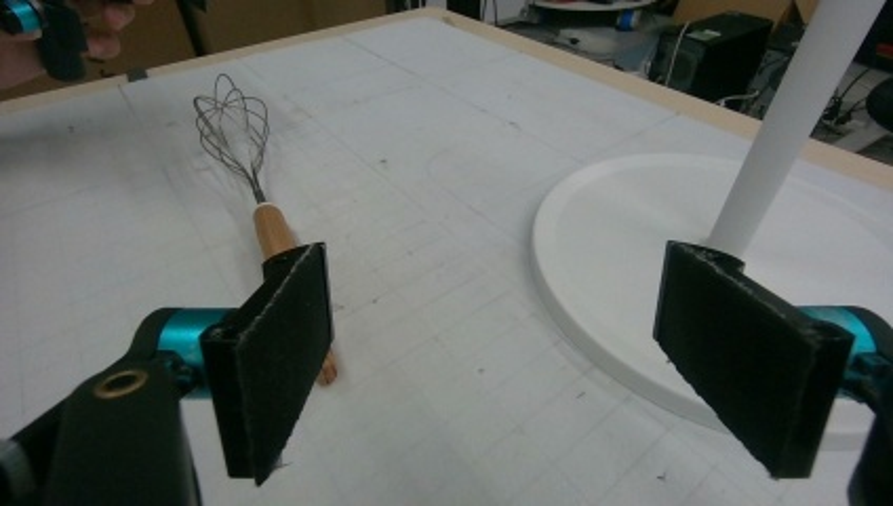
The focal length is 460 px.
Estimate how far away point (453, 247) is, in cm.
27.1
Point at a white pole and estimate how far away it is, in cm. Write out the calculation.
Pixel: (826, 49)
Opposite edges: (770, 109), (810, 132)
Size in pixels = sqrt((810 - 770)**2 + (132 - 109)**2) = 46 px
True size ~ 1.8 cm
Depth = focal length * true size / size in pixels = 460 * 1.8 / 46 = 18.0 cm
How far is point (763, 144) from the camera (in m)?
0.20
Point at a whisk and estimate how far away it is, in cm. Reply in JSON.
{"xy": [230, 121], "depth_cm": 40.9}
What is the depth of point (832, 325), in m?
0.07
